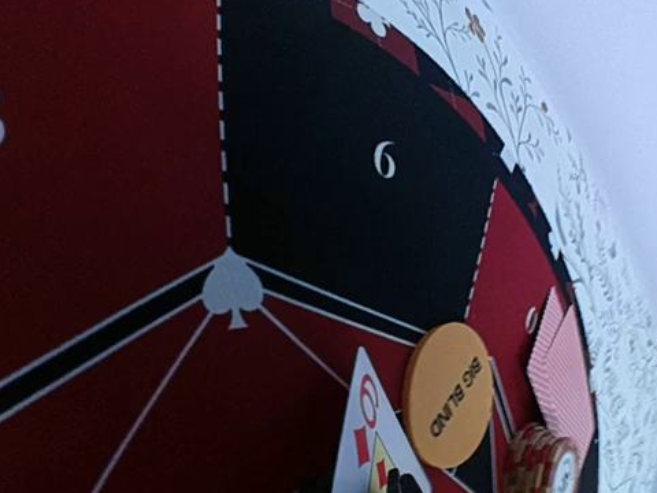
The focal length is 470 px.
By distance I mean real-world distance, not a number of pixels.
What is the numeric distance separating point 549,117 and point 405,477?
0.825ft

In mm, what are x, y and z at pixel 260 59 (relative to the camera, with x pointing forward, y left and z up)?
(116, 18, 49)

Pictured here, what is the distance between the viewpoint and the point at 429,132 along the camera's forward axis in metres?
0.162

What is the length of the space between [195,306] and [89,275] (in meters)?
0.023

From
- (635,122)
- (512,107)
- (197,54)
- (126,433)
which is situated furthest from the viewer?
(635,122)

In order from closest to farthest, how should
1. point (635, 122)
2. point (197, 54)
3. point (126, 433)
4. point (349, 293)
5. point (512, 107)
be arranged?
1. point (126, 433)
2. point (197, 54)
3. point (349, 293)
4. point (512, 107)
5. point (635, 122)

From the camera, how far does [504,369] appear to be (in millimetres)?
174

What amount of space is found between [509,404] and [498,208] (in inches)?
3.24

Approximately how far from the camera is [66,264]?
3.08 inches

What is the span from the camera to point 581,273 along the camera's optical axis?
0.258 metres

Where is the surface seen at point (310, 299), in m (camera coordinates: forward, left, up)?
(0.115, 0.005, -0.013)

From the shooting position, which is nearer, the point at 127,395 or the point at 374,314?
the point at 127,395

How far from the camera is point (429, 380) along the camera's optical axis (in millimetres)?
135

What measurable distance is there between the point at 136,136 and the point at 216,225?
0.026 metres

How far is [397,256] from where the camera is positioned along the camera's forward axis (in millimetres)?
140

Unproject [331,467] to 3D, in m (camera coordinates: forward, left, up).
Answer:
(0.111, 0.000, -0.057)

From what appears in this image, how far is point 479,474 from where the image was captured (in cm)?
15.3

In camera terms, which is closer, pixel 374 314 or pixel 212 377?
pixel 212 377

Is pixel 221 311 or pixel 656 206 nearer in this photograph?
pixel 221 311

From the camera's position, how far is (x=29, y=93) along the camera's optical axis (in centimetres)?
7.6

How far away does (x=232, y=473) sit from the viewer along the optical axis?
0.093 m

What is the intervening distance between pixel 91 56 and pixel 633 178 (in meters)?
0.373

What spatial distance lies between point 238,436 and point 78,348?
0.040 metres
